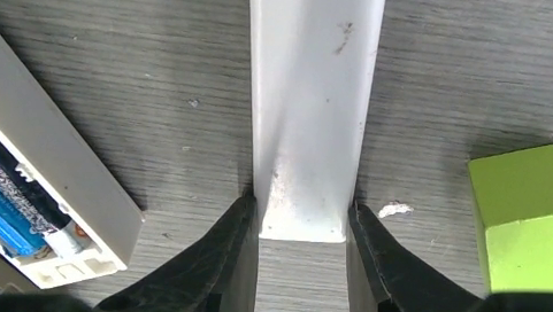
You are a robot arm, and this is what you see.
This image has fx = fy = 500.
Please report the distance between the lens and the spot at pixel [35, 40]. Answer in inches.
Roughly 5 in from the viewpoint.
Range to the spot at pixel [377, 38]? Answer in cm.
Roughly 11 cm.
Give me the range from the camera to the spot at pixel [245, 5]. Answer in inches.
I'd estimate 4 in.
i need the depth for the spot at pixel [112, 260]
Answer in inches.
Around 5 in.
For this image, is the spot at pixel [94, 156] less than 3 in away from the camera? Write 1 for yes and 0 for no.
0
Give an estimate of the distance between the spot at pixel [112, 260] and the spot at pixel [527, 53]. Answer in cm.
Roughly 12 cm in a straight line.
